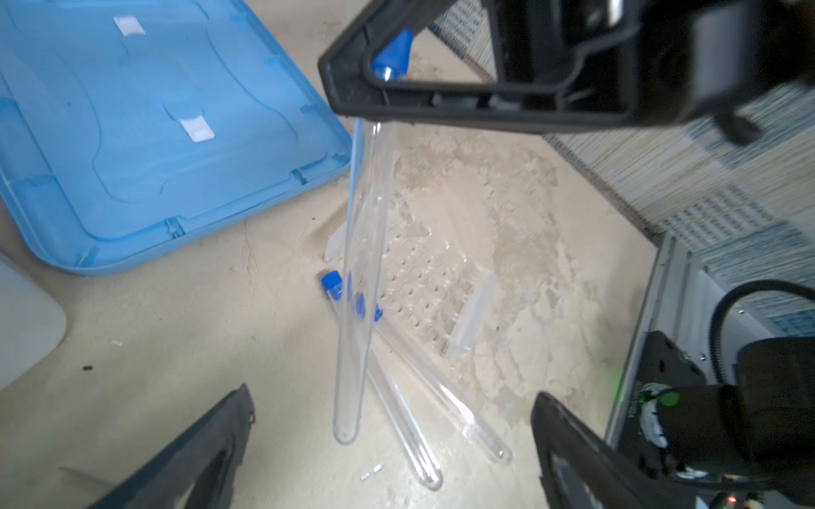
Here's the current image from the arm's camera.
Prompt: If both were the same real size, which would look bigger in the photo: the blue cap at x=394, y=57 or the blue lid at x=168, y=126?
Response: The blue cap

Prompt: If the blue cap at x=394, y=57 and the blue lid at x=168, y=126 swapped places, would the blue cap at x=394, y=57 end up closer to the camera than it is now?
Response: No

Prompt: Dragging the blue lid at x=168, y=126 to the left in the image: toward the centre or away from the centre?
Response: Away from the centre

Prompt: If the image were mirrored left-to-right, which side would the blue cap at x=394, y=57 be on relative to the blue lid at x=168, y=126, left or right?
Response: Left

